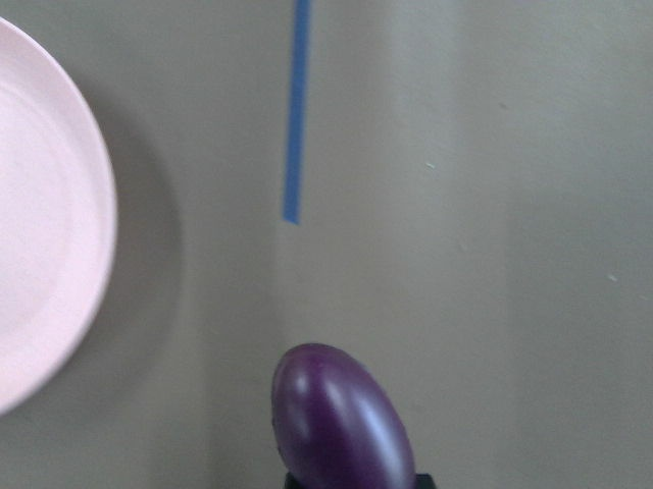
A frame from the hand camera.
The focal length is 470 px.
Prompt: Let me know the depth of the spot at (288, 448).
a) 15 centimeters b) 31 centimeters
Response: a

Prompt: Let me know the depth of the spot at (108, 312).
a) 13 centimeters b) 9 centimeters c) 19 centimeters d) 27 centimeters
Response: d

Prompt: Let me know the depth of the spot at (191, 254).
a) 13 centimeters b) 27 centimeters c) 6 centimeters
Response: b

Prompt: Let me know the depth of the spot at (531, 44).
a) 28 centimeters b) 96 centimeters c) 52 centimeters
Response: a

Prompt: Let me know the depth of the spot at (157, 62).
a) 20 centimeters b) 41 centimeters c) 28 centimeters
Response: c

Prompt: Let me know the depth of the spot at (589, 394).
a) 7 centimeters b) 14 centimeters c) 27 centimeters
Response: c

